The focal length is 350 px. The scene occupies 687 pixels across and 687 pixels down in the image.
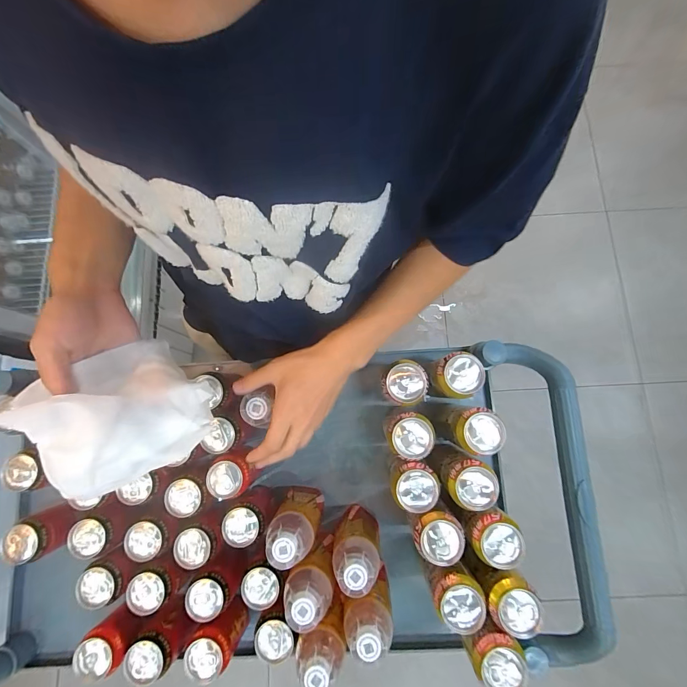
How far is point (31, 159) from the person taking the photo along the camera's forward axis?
94.3cm

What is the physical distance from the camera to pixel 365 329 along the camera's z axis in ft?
1.342

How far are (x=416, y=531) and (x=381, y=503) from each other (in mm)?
179

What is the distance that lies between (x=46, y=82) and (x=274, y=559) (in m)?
0.494

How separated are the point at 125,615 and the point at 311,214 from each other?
632mm

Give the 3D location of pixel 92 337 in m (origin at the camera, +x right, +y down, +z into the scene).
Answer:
(-0.252, -0.006, 0.348)

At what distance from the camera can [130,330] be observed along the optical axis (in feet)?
1.265

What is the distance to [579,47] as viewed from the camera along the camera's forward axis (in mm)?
171

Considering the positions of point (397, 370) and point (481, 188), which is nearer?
point (481, 188)

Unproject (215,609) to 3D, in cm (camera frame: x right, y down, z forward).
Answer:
(-18.1, 37.6, 49.1)

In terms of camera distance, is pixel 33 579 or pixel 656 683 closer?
pixel 33 579

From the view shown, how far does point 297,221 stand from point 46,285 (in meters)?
1.008

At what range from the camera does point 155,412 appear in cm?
36.3

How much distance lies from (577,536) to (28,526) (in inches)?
31.22

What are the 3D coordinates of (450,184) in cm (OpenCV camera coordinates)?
(8.2, -12.3, 26.9)

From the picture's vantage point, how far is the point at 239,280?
1.061 ft

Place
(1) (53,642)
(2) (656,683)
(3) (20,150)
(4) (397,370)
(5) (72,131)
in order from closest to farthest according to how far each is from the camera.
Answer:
(5) (72,131) < (4) (397,370) < (1) (53,642) < (3) (20,150) < (2) (656,683)

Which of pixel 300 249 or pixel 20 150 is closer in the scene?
pixel 300 249

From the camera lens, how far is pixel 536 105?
0.662 feet

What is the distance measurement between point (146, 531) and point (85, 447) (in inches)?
11.46

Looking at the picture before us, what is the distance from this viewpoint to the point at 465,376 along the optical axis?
1.536 ft

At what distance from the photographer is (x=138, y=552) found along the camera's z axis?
50.7 cm

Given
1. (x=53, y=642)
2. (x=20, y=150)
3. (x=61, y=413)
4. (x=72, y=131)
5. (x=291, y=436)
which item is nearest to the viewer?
(x=72, y=131)
